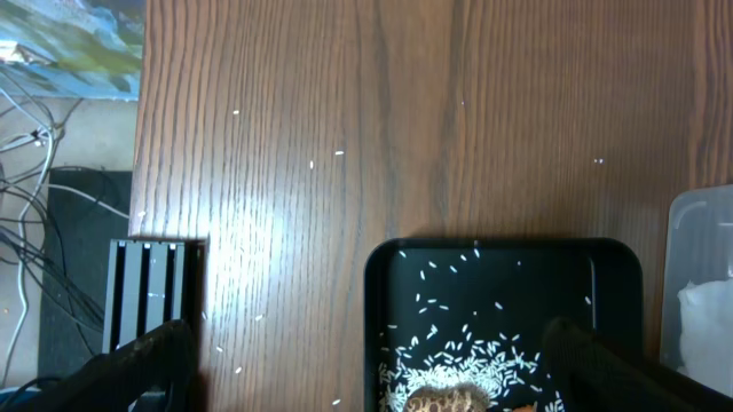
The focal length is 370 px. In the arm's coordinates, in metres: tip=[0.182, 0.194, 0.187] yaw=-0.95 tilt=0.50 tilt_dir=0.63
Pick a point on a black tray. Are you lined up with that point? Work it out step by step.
Black tray: pixel (533, 275)
Spot straight below the gripper: (368, 266)
Offset right in the picture ≈ 0.127 m
Offset up in the picture ≈ -0.010 m
Picture right, in the arm's axes = (cos(yaw), sin(yaw)) = (cos(-0.95), sin(-0.95)) = (0.582, -0.813)
Picture up, in the arm's axes = (-sin(yaw), cos(yaw)) = (0.813, 0.582)
Move = offset right * picture right + offset up * picture up = 0.127 * (0.582, -0.813) + (-0.010) * (0.813, 0.582) = (0.066, -0.109) m
New position = tip + move = (0.182, 0.194) + (0.066, -0.109) = (0.248, 0.085) m
Length of the move = sqrt(0.066^2 + (-0.109)^2) = 0.127 m
Lined up (within 0.02 m)? 0.127 >= 0.02, so no
